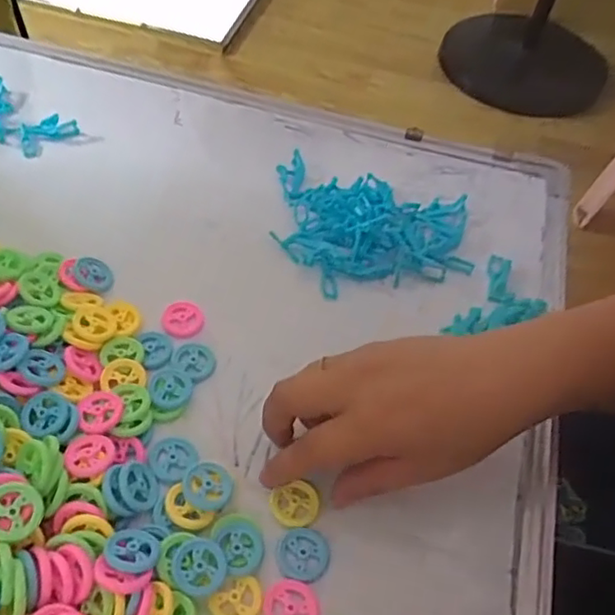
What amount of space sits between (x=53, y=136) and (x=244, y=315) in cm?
26.0

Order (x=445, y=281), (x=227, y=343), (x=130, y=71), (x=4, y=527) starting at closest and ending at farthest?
(x=4, y=527) < (x=227, y=343) < (x=445, y=281) < (x=130, y=71)

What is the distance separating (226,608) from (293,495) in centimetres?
7.4

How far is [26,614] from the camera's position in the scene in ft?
0.941

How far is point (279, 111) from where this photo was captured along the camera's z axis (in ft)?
2.028

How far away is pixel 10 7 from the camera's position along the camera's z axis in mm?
943

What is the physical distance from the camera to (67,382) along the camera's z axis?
0.380 metres

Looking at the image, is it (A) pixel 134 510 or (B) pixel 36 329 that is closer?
(A) pixel 134 510

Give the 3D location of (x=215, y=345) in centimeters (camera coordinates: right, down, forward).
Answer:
(-6.6, 2.8, 43.3)

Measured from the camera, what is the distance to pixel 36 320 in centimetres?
39.3

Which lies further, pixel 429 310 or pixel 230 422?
pixel 429 310

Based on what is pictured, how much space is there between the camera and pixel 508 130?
1.612 m

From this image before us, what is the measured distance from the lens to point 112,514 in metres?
0.330

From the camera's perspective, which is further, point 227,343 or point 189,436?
point 227,343

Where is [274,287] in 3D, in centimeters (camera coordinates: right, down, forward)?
(-2.7, -1.5, 47.9)

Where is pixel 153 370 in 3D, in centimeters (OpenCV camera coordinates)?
(-10.4, 4.2, 40.4)

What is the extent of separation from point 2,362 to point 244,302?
18.2cm

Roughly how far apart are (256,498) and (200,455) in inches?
1.74

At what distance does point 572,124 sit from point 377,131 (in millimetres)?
1151

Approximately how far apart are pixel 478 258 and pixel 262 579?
311 mm

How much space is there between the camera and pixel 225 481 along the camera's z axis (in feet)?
1.169

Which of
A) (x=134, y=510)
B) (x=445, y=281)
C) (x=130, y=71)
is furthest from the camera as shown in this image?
(x=130, y=71)

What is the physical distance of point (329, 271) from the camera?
0.482m
